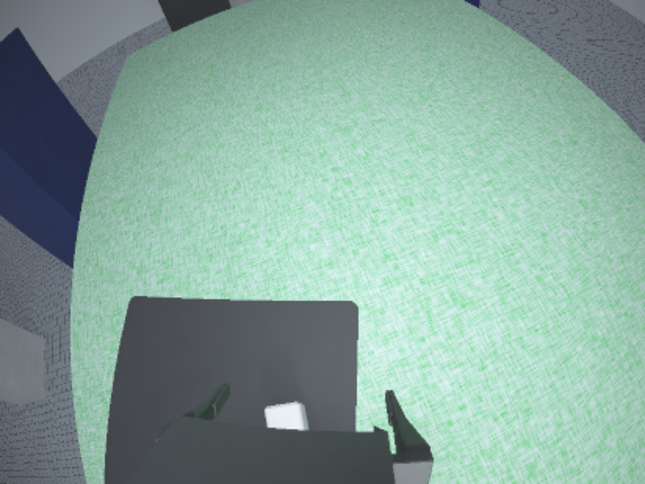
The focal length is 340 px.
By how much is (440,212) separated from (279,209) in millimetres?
192

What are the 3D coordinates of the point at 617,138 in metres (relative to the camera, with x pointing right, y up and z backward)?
(0.477, 0.176, -0.378)

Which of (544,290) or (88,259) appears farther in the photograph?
(88,259)

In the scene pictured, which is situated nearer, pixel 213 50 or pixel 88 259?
pixel 88 259

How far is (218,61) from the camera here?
2.146 ft

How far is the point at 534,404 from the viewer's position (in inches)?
9.62

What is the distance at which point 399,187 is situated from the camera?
393 mm

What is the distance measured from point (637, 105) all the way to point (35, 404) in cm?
374.8

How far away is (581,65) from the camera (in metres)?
1.557

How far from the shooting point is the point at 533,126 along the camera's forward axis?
0.412 metres

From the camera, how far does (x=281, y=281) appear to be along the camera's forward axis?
35.8 centimetres

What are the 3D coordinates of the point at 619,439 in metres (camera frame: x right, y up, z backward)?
(0.295, -0.199, -0.198)

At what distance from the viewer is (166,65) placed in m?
0.718

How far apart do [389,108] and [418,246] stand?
238 mm

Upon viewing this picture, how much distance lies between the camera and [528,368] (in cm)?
26.3

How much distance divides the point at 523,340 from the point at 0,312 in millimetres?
2487
